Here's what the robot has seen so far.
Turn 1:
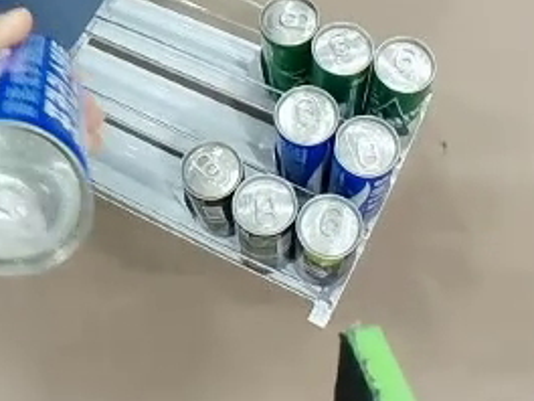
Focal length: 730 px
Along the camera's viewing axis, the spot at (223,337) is 66.9 centimeters out.
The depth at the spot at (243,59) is 74.7 centimeters.
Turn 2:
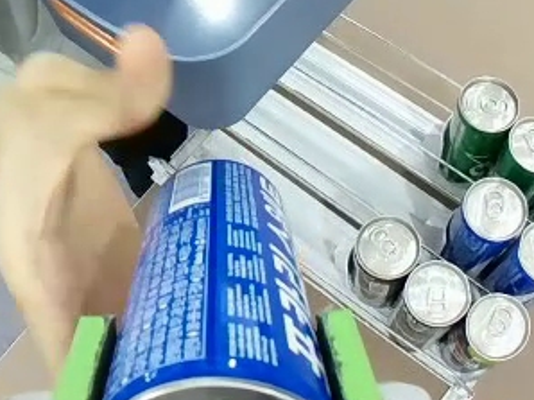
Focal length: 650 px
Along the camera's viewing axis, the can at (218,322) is 12.1 centimeters out.
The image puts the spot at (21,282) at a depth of 25.1 centimeters.
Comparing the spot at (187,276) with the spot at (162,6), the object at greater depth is the spot at (162,6).
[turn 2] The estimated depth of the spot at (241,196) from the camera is 18.1 centimeters.
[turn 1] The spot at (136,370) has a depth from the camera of 66.2 centimeters.
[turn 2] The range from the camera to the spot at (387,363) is 58.6 centimeters.
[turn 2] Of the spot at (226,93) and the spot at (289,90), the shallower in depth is the spot at (226,93).
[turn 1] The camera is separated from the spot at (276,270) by 66.0 centimeters.
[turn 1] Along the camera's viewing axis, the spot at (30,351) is 66.6 centimeters out.
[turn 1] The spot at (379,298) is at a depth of 67.5 centimeters.
